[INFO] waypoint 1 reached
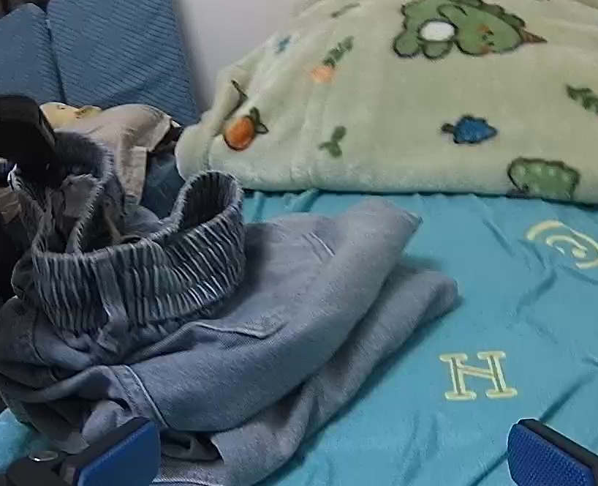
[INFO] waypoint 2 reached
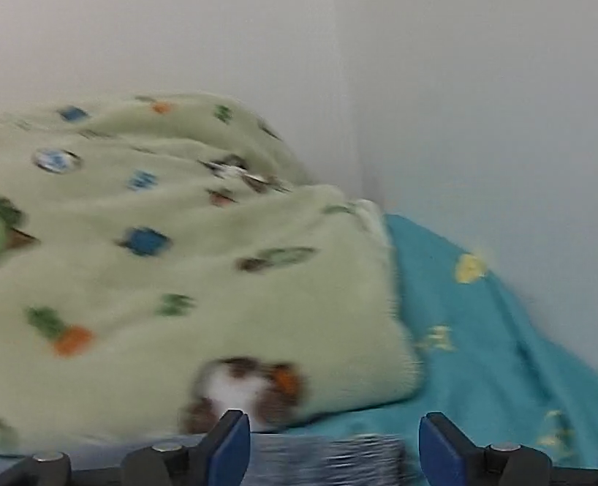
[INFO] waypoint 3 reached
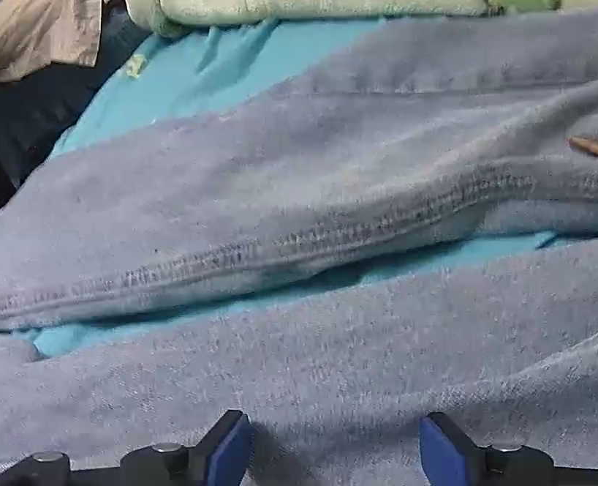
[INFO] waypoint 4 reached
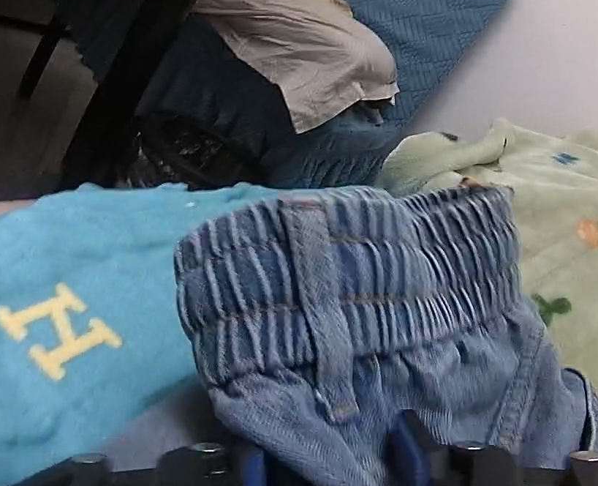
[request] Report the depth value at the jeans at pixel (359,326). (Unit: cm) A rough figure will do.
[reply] It's about 13 cm away.
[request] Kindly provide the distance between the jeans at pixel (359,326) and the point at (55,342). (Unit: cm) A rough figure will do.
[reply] Close to 14 cm.
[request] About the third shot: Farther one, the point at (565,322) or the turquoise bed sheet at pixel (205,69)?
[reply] The turquoise bed sheet at pixel (205,69), by depth.
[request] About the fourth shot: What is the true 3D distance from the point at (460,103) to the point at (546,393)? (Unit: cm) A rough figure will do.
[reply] Estimated: 103 cm.
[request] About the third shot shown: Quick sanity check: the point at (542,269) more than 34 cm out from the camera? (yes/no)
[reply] no
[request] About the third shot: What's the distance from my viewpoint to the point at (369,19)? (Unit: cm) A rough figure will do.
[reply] Looks like 50 cm.
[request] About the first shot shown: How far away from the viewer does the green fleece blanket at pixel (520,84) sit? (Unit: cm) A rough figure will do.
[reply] 56 cm from the camera.
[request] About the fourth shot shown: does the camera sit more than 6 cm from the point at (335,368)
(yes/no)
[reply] yes
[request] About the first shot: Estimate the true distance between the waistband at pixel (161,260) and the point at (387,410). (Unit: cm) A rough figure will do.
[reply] Roughly 15 cm in a straight line.
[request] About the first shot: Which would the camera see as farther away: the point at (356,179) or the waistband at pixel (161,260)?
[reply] I'd go with the point at (356,179).
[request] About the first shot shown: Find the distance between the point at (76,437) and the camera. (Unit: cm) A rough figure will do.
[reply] The depth is 29 cm.
